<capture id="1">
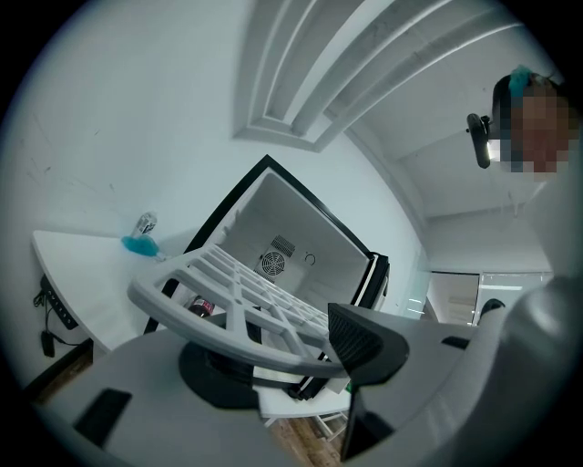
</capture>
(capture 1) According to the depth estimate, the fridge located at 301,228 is 43.7 cm from the camera.
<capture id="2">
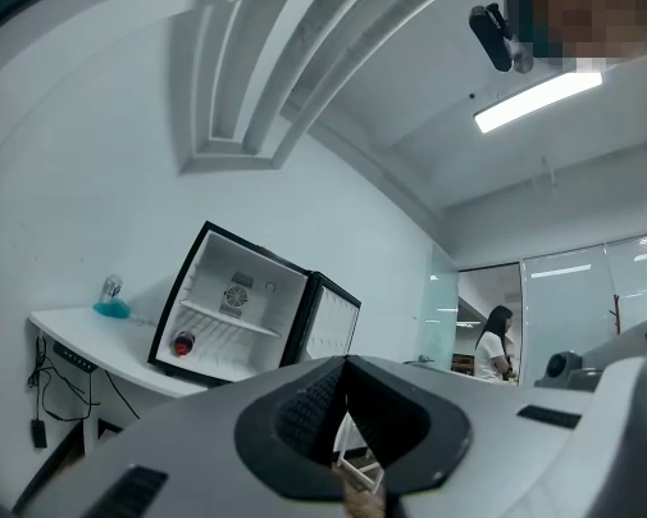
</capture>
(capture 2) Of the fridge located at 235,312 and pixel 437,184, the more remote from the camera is pixel 437,184.
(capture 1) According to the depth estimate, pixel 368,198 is 119.3 cm from the camera.
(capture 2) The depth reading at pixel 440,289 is 215.7 cm.
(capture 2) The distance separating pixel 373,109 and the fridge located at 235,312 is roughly 204.6 cm.
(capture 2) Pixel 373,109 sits 156.7 cm from the camera.
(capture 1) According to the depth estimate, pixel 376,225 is 120.6 cm from the camera.
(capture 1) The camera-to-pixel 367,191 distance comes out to 120.1 cm.
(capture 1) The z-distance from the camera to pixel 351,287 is 36.2 cm.
